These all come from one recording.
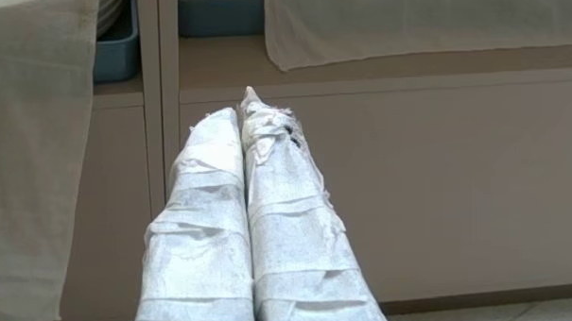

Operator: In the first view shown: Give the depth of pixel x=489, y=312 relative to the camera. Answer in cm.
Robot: Somewhere near 86.9 centimeters.
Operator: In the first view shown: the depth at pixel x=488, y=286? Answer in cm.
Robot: It's about 83.7 centimeters away.
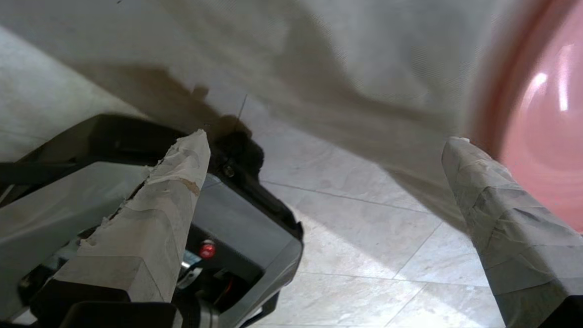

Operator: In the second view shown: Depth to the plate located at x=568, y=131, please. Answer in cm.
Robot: 15.5 centimeters from the camera.
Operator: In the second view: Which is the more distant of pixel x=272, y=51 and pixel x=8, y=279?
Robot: That's pixel x=8, y=279.
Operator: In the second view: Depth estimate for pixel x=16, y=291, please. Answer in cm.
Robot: About 52.3 centimeters from the camera.
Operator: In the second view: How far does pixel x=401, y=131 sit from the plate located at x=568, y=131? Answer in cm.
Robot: Close to 8.1 centimeters.
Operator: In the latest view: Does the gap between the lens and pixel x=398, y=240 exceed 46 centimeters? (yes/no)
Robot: yes
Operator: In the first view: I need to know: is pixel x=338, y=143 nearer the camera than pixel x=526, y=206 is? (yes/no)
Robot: yes
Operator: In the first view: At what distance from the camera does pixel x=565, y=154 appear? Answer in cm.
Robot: Depth: 69.0 centimeters.
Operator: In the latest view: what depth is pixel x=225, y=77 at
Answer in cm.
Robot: I'd say 61.4 centimeters.
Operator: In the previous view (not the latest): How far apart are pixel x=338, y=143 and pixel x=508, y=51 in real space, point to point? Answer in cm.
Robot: Straight line: 18.3 centimeters.
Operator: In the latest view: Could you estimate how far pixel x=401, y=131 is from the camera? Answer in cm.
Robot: Maybe 16.7 centimeters.
